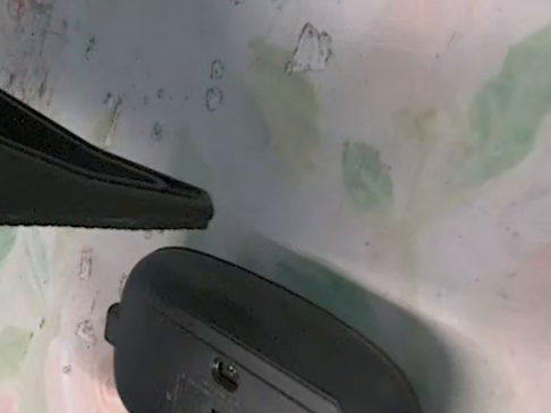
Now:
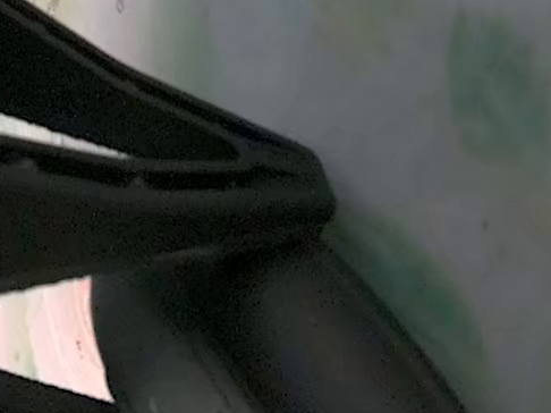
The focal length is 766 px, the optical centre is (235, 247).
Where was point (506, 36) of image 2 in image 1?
[368, 150]
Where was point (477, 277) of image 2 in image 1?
[366, 272]
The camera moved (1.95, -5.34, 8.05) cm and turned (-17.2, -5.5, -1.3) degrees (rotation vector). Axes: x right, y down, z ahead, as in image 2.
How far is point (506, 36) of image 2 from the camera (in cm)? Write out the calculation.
Same point in image 1: (368, 150)
Lens distortion: small, but non-square pixels can throw off triangulation
Estimated depth ≈ 9.3 cm
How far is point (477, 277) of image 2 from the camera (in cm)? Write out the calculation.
Same point in image 1: (366, 272)
Lens distortion: small
With the camera's turn undone = (366, 272) rotated by (17.2, 5.5, 1.3) degrees = (452, 39)
Disparity in y = 39 - 277 = -238 px
Pixels from centre = 39 - 247 = -208 px
Depth = (focal length · move down - pixels from centre · move ahead) / disparity = (766 · (-5.34) - (-208) · 8.05) / (-238) = (-4090.44 - (-1674.4)) / (-238) = -2416.04 / (-238) = 10.2 cm
